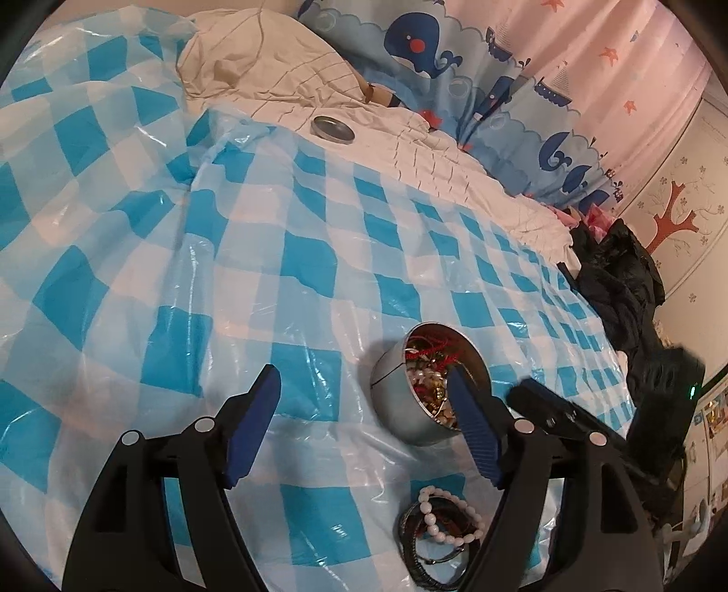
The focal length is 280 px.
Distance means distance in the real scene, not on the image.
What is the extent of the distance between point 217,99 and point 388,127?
46.3cm

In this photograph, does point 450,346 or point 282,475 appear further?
point 450,346

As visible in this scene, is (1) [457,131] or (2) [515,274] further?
(1) [457,131]

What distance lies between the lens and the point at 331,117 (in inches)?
22.93

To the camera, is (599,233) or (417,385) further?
(599,233)

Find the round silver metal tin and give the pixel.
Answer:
(430, 392)

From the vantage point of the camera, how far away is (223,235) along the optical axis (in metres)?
0.219

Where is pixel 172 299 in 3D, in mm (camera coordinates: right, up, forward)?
(-130, -2, 158)

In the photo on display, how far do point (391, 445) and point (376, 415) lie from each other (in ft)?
0.092

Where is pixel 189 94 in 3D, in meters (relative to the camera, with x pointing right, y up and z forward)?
(-0.347, 0.405, 0.368)

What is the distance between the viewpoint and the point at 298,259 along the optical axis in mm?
243

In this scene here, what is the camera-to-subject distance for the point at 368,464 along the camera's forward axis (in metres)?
0.183

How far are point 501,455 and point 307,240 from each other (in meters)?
0.238

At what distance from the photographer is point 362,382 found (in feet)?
0.725

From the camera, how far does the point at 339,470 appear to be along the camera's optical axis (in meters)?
0.169

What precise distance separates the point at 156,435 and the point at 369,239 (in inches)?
11.91

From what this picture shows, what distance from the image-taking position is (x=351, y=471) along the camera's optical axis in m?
0.173

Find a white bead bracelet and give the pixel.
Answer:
[451, 515]

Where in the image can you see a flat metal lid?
(332, 130)

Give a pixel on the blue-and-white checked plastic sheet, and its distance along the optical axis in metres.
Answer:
[273,255], 0.231 metres

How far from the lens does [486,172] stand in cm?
90.1
